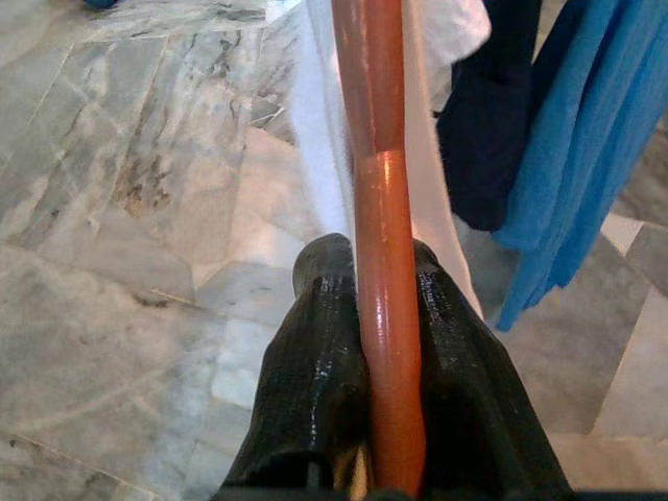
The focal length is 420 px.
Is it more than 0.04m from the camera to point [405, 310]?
yep

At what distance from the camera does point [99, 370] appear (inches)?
31.4in

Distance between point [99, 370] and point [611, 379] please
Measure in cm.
93.3cm

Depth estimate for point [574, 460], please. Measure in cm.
67.5cm

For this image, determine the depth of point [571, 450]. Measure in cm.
68.2cm

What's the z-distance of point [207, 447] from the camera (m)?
0.715m

